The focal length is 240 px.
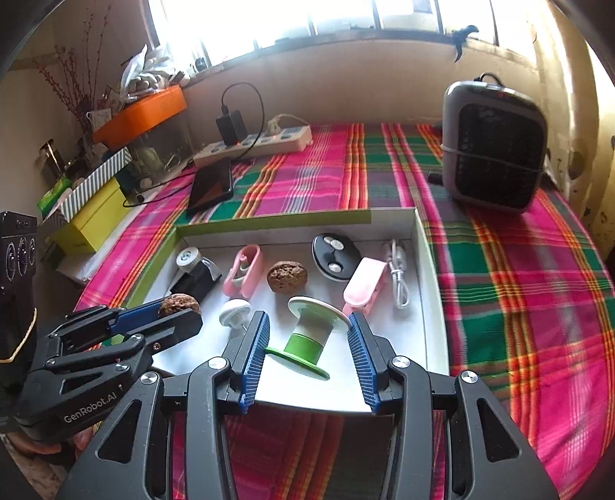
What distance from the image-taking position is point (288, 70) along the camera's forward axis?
0.401 m

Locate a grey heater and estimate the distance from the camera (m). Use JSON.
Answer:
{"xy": [494, 148], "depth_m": 0.149}

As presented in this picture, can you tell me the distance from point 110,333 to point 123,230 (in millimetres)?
340

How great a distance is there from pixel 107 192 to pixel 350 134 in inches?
20.33

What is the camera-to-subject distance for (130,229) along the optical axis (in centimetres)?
34.2

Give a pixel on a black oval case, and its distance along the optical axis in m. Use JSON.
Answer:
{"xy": [334, 257], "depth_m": 0.175}

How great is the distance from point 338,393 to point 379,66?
544mm

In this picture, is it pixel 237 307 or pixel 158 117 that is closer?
pixel 237 307

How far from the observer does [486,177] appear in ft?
0.562

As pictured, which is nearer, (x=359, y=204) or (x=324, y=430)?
(x=324, y=430)

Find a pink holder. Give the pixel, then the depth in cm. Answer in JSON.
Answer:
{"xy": [365, 285], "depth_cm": 14.8}

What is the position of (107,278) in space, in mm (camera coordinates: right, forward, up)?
(-302, 266, -31)

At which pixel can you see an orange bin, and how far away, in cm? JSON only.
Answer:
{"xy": [142, 114], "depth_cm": 35.3}

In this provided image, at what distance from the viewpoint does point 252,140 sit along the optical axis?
1.355 feet

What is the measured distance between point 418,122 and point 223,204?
42.7 cm

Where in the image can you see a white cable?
(398, 269)

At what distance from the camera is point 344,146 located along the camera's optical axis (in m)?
0.365

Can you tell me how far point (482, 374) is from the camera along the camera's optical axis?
0.351 ft

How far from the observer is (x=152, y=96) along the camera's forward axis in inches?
13.95

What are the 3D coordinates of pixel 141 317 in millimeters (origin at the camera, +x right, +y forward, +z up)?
(-119, 138, -43)

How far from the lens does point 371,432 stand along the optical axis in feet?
0.349

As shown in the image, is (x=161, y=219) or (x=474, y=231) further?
(x=161, y=219)
